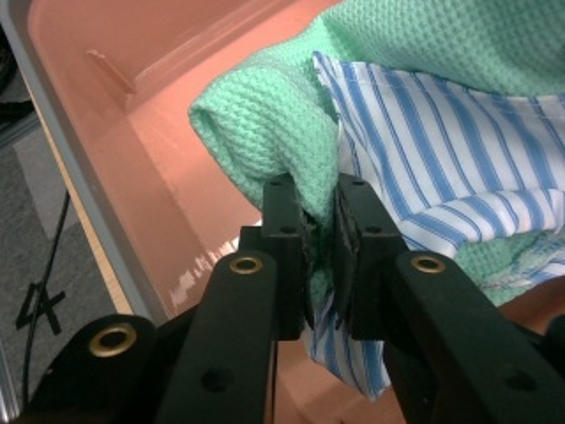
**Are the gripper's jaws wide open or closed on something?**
Closed on something

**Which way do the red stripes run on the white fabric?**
The stripes on the white fabric are blue, not red.

**Pixel column 186, row 165 from the green waffle cloth at column 265, row 124, distance? Use a full sentence.**
Measured point to point, pixel column 186, row 165 and the green waffle cloth at column 265, row 124 are 5.5in apart.

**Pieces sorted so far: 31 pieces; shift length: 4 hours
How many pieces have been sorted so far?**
So far, 31 pieces have been sorted.

**Quick one: depth of the green waffle cloth at column 265, row 124? Use a full sentence.**
The range from the camera to the green waffle cloth at column 265, row 124 is 3.9in.

**depth check: pixel column 11, row 251 vs pixel column 168, row 343, which is farther
Use a full sentence.**
In this photo, of pixel column 11, row 251 and pixel column 168, row 343, the more distant one is pixel column 11, row 251.

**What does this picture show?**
A black gripper is holding bunched green waffle-textured and blue-and-white striped fabric over a pinkish-orange bin.

